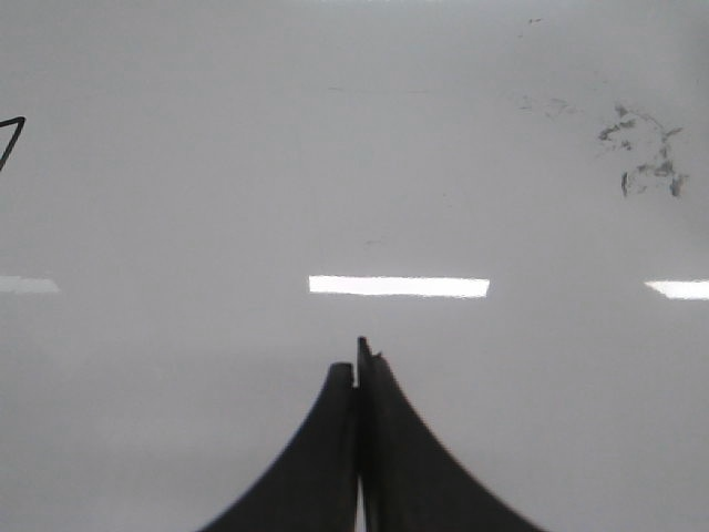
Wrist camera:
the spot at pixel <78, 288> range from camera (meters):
0.335
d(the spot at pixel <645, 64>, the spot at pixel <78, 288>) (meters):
0.378
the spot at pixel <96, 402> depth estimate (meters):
0.328
